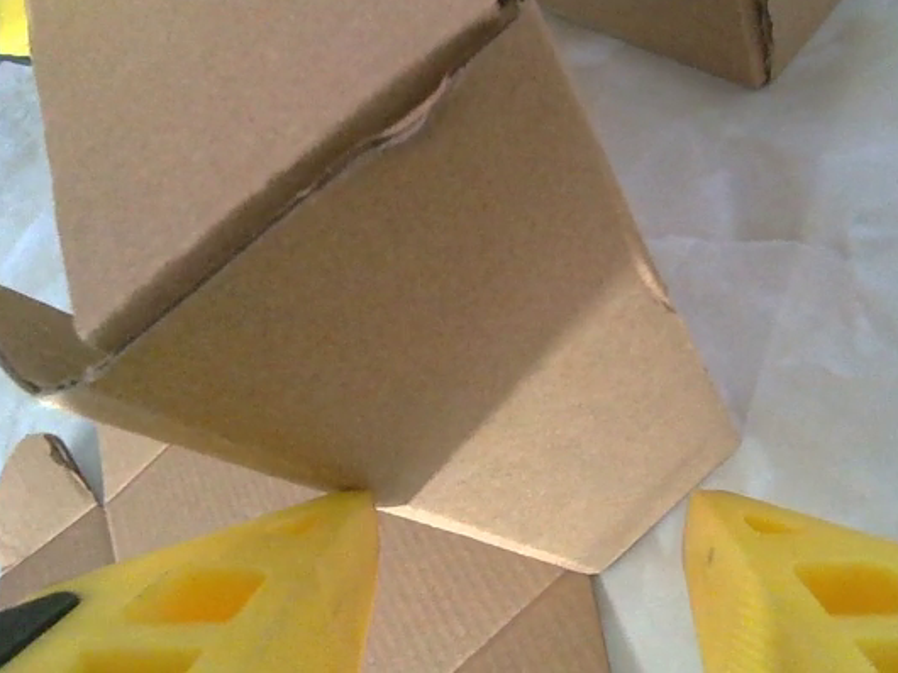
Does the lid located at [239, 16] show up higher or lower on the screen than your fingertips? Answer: higher
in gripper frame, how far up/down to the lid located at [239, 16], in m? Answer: 0.066 up
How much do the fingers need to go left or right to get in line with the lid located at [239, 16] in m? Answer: 0.031 left
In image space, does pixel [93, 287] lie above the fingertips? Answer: yes
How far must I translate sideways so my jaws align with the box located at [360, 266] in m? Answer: 0.017 left
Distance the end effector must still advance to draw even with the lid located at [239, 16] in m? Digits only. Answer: 0.007
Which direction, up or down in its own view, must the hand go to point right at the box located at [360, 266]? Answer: up
